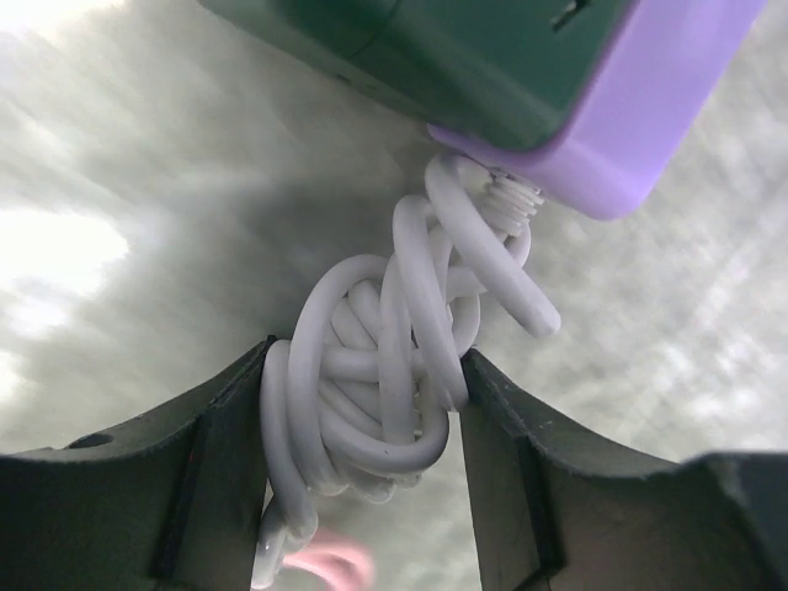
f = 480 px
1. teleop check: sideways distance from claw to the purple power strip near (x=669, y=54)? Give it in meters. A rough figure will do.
Maybe 0.06 meters to the right.
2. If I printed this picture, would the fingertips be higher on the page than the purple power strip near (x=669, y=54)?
No.
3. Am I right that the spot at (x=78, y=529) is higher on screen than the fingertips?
No.
